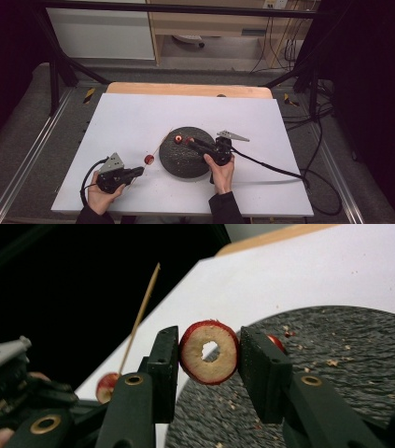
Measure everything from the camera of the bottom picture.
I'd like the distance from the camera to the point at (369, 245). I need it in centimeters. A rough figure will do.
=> Roughly 26 cm
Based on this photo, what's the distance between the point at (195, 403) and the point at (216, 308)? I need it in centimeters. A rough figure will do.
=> Roughly 19 cm
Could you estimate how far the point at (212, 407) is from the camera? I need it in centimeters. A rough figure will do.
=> Roughly 21 cm
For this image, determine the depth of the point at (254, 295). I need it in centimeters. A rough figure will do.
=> Roughly 33 cm
